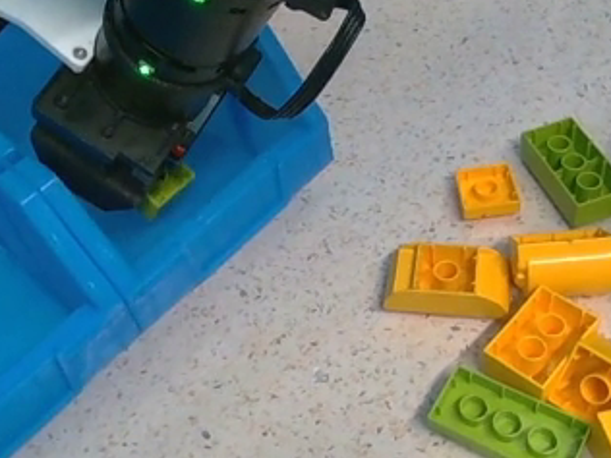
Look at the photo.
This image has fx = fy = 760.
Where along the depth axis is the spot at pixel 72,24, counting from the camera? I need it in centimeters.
31.1 centimeters.
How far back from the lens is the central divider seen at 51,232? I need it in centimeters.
34.2 centimeters.
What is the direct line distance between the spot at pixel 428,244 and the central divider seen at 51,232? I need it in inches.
7.5 inches.
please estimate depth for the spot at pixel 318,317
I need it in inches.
16.0 inches.
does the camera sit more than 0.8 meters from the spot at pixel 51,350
No.
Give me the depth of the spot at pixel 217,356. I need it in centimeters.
40.0 centimeters.
